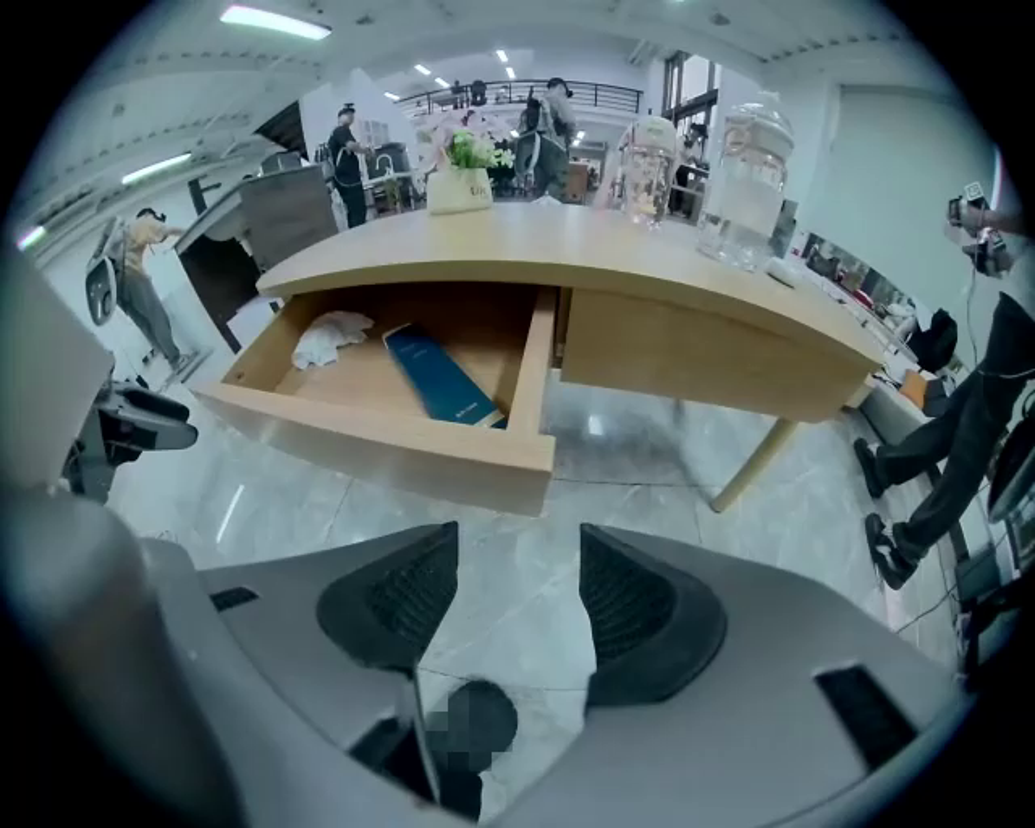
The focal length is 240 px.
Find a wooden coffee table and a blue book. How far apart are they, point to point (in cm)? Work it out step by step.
Wooden coffee table: pixel (647, 259), depth ≈ 16.2 cm
Blue book: pixel (442, 375), depth ≈ 20.4 cm
Gap in the image plane ≈ 19.0 cm
Depth gap = 20.4 - 16.2 = 4.2 cm
Distance = sqrt(gap in the image plane^2 + depth gap^2) = sqrt(19.0^2 + 4.2^2) = 19.5 cm
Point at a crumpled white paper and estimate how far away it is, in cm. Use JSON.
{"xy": [332, 338], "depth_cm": 26.1}
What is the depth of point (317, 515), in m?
0.453
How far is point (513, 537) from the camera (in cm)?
44.2
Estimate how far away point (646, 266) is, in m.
0.150
